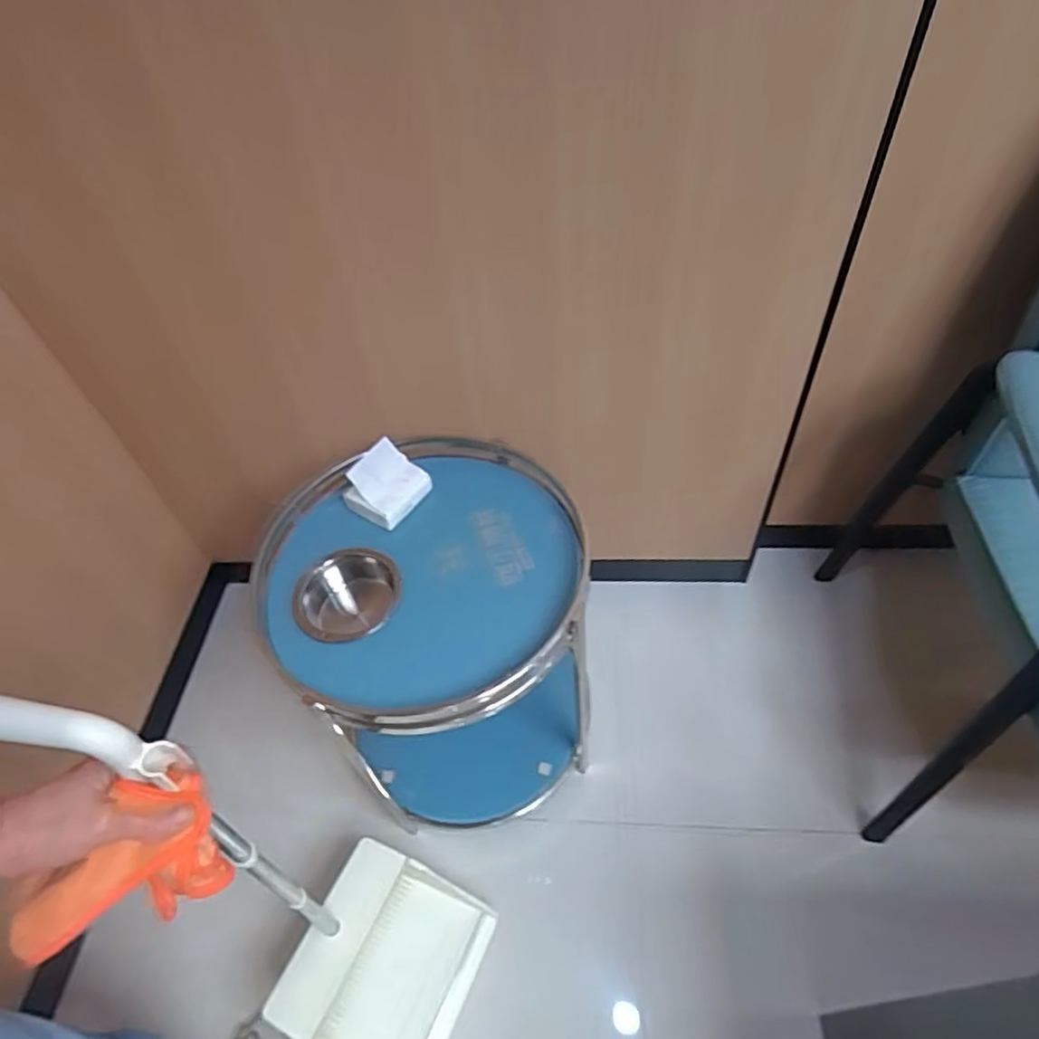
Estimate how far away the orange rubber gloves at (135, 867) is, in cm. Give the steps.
Edge pixels: (8, 945), (233, 866)
True size ≈ 16.5 cm
Size in pixels = √((233 − 8)² + (945 − 866)²) = 238 px
Focal length ≈ 660 px
Depth = focal length × true size / size in pixels = 660 × 16.5 / 238 = 45.8 cm
